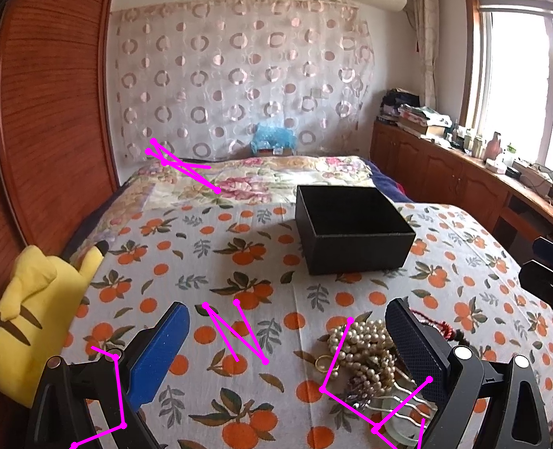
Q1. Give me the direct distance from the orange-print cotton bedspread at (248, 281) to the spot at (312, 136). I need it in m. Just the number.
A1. 2.044

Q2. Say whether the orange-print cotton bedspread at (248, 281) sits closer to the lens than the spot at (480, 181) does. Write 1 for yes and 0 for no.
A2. 1

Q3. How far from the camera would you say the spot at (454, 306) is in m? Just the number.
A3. 0.226

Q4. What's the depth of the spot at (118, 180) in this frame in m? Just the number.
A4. 1.127

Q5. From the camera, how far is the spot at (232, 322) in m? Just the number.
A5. 0.219

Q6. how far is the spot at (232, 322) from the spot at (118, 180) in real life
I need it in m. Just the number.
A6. 1.275

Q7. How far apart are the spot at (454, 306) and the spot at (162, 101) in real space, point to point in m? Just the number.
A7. 2.206

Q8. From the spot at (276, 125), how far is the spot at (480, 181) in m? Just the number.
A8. 1.653

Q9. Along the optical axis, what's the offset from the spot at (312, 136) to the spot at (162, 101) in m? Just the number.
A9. -0.385

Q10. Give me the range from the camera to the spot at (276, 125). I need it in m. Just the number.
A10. 2.027

